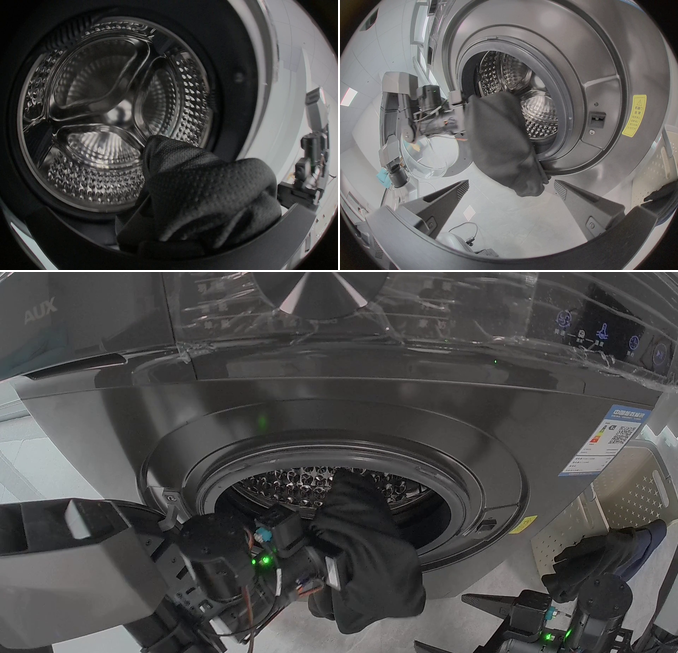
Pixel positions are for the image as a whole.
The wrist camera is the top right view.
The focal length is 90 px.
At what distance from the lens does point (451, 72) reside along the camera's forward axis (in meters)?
0.202

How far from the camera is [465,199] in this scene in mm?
549

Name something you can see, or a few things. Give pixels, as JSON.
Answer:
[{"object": "basket", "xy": [653, 175]}]

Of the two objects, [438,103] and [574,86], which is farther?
[438,103]

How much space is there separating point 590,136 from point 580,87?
0.070 metres

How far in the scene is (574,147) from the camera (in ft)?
0.443

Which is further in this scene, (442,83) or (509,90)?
(509,90)

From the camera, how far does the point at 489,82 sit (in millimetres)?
439

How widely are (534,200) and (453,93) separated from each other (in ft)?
1.843

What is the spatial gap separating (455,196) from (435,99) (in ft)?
0.662

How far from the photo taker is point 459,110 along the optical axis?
16.9 centimetres

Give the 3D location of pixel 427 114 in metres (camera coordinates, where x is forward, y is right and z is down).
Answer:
(0.162, -0.185, -0.047)

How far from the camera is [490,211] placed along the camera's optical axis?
43.8 cm

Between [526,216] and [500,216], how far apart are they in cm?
14.5

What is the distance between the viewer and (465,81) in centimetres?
21.3

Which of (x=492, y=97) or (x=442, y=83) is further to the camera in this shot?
(x=442, y=83)

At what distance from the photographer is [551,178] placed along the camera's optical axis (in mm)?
262

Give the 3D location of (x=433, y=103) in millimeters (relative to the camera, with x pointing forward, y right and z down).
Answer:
(160, -167, -71)
